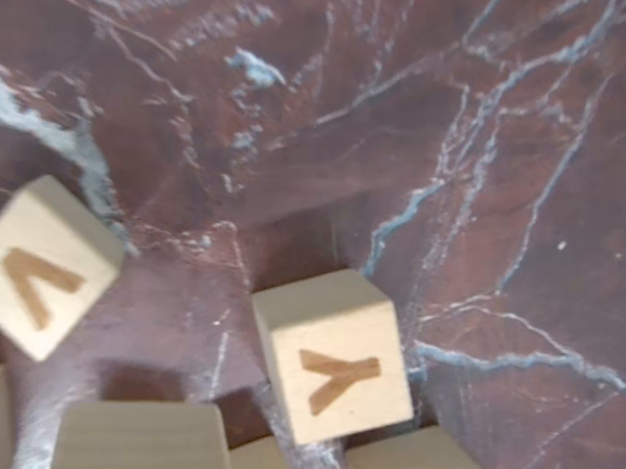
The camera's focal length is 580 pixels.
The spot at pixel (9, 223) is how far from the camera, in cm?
12.3 centimetres
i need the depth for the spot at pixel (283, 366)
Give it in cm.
14.7 centimetres
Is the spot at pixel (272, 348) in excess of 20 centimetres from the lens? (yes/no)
No
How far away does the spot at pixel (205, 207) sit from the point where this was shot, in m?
0.165 metres
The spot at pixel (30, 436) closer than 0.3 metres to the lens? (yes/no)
Yes
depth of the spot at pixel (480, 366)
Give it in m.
0.195 metres
